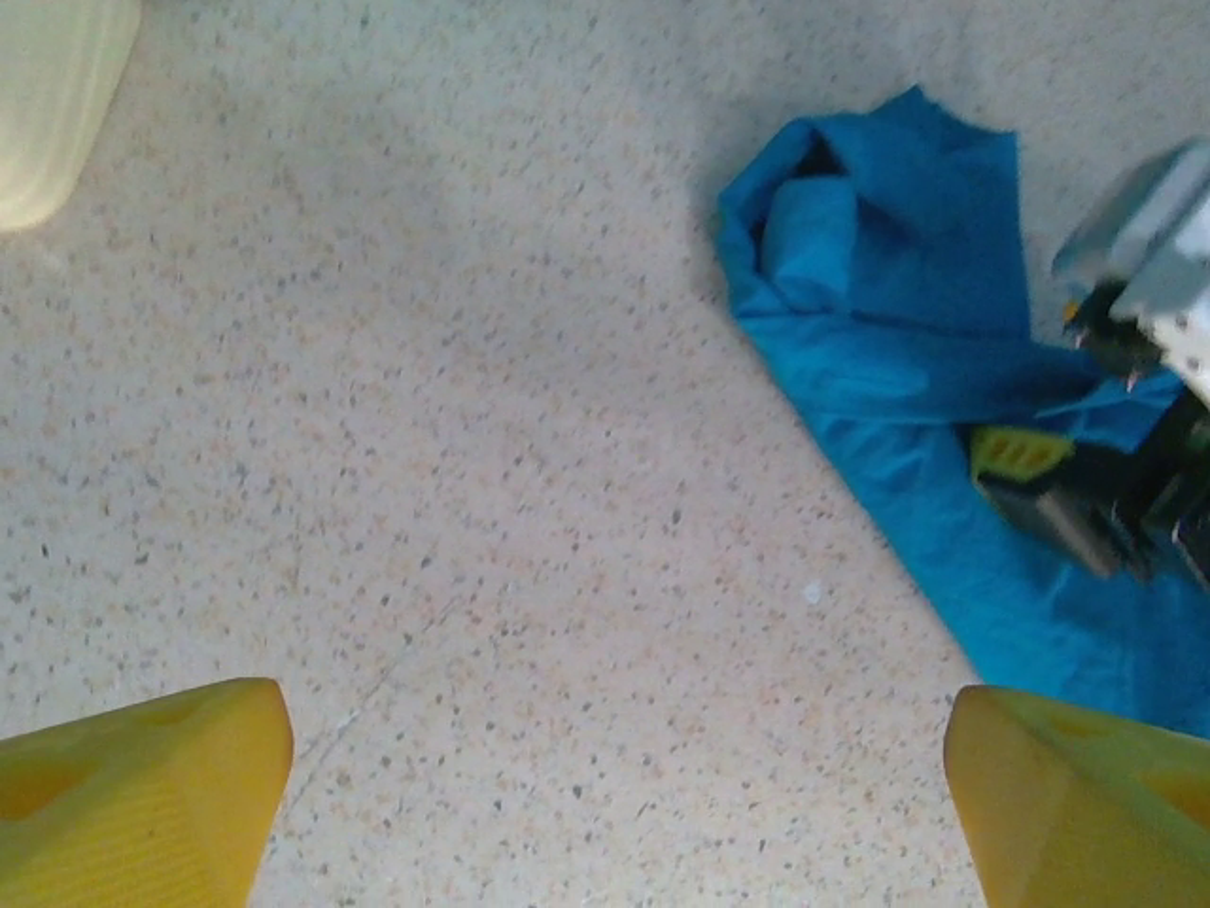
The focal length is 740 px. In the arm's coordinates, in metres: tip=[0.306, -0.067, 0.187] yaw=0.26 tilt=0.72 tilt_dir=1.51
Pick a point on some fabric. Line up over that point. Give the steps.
Fabric: pixel (876, 263)
Going straight down, the gripper lands at: (485, 649)
Error right in the picture ≈ 0.158 m
Error up in the picture ≈ 0.158 m
Picture right, in the arm's axes = (cos(yaw), sin(yaw)) = (cos(0.26), sin(0.26)) = (0.966, 0.257)
Picture up, in the arm's axes = (-sin(yaw), cos(yaw)) = (-0.257, 0.966)
Move = error right × picture right + error up × picture up = 0.158 × (0.966, 0.257) + 0.158 × (-0.257, 0.966) = (0.112, 0.193) m
New position = tip + move = (0.306, -0.067) + (0.112, 0.193) = (0.418, 0.126) m
Distance to move = √(0.112² + 0.193²) = 0.223 m
Lined up before the move (within 0.02 m)? 0.223 ≥ 0.02, so no
